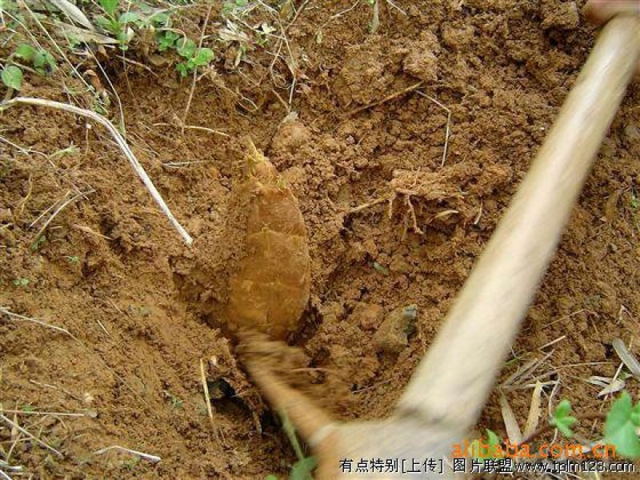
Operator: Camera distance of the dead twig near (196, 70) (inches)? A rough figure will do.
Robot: 35 inches.
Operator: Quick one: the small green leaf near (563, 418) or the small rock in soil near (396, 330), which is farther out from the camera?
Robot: The small rock in soil.
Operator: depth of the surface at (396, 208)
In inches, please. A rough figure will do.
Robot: 35 inches.
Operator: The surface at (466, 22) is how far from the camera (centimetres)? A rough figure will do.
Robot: 95 centimetres.
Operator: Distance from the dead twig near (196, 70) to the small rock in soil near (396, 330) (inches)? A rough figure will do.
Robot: 13 inches.
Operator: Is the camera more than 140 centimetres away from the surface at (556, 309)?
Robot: No.
